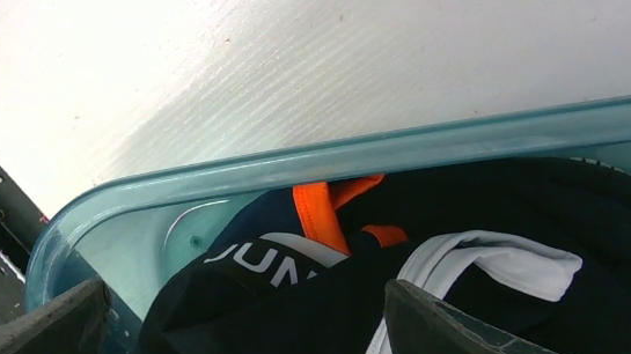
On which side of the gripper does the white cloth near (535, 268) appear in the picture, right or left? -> Right
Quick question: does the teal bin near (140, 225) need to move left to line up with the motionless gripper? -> No
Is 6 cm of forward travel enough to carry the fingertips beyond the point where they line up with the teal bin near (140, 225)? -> No
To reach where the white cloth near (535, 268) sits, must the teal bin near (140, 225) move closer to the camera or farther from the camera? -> Closer
